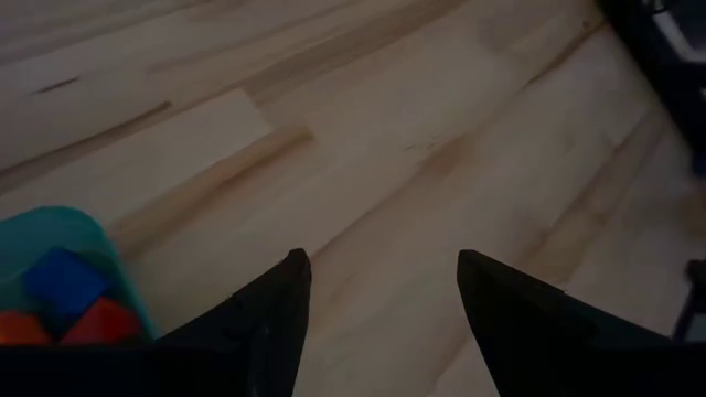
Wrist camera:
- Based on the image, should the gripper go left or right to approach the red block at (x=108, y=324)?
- Left
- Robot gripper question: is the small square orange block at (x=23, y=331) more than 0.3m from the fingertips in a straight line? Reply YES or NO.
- NO
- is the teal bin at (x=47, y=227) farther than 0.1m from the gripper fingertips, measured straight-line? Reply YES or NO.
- YES
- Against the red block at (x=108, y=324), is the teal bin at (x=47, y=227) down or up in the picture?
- Up
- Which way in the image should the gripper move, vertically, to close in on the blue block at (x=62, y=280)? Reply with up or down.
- Down
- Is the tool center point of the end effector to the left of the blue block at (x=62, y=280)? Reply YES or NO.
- NO
